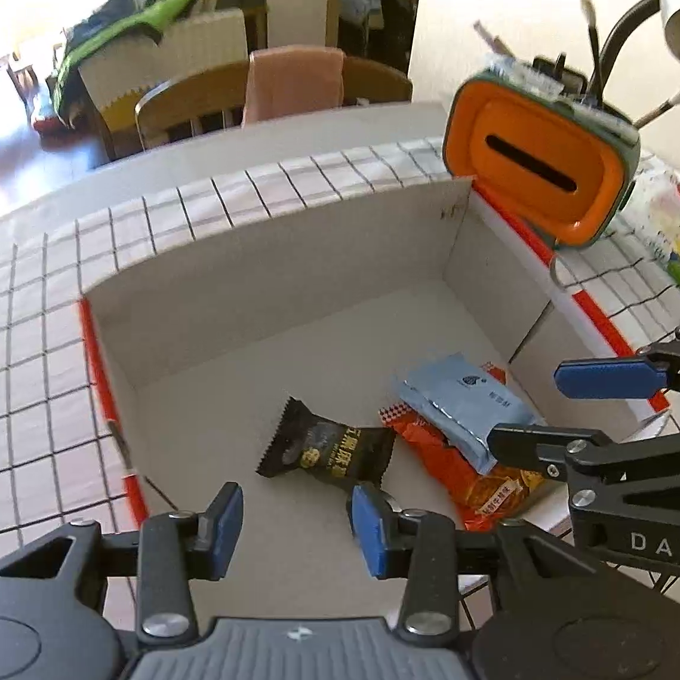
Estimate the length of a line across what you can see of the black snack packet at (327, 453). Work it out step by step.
True size ≈ 7.0 cm
Edge pixels: (273, 436), (385, 471)
Size in the image = √((385 − 273)² + (471 − 436)²) = 117 px
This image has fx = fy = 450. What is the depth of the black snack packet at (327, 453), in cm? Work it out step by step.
Distance from the camera = focal length × true size ÷ size in the image = 450 × 7.0 ÷ 117 = 26.9 cm
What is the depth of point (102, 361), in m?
0.20
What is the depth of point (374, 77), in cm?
57.3
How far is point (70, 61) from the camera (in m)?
1.13
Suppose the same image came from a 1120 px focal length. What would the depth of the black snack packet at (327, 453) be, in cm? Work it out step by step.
Distance from the camera = focal length × true size ÷ size in the image = 1120 × 7.0 ÷ 117 = 67.0 cm
